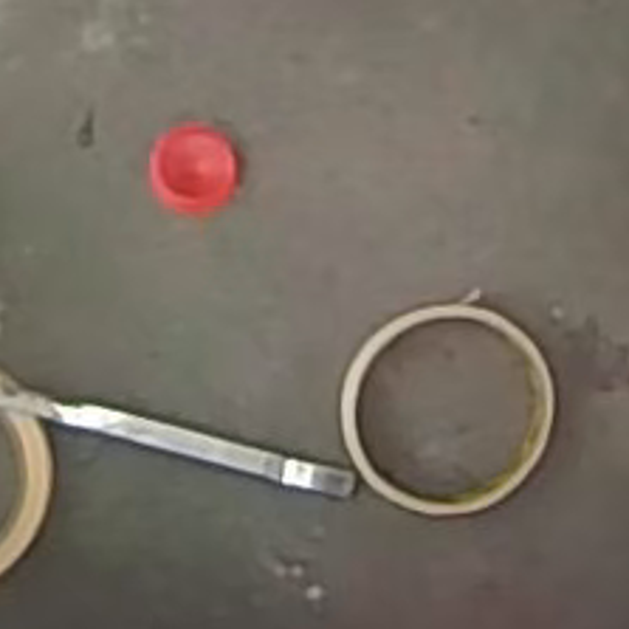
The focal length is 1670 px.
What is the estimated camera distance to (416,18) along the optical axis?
694mm

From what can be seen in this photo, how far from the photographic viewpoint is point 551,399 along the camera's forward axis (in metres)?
0.689

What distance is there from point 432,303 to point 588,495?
0.344 feet

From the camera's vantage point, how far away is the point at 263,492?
0.694m

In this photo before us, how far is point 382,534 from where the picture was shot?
69.6cm

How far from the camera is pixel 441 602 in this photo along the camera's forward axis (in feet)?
2.295

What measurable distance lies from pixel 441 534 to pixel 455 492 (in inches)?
0.76

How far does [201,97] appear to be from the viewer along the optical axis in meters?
0.692

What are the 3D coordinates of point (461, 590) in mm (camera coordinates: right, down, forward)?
(62, 117, 700)

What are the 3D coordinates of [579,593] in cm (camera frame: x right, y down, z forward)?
(11.3, 11.8, 70.2)

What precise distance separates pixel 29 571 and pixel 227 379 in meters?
0.115

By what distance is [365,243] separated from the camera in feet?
2.288

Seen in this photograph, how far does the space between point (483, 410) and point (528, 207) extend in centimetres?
8.6

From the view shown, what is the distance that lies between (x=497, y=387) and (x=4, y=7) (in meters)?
0.252

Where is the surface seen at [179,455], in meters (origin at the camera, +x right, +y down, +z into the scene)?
(-0.056, 0.058, 0.689)

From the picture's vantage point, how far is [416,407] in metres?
0.702

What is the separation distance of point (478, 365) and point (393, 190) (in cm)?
8.1

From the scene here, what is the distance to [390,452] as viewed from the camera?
70.1 centimetres
